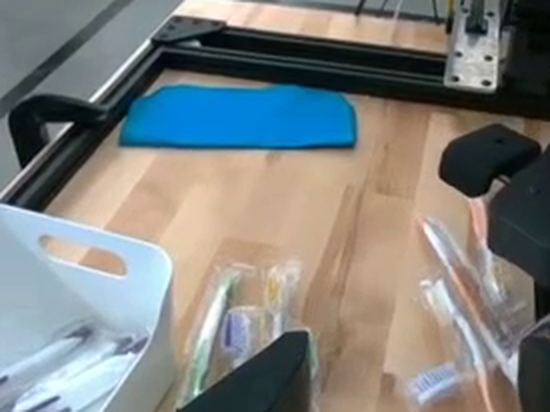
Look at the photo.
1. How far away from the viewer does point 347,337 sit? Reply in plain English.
40.1 centimeters, roughly.
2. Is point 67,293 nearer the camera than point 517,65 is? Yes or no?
Yes.
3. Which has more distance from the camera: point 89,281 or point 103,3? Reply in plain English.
Point 103,3 is further away.
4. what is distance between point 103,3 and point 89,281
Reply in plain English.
The distance is about 265.8 centimeters.
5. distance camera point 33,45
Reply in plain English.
It's roughly 256.8 centimeters from the lens.
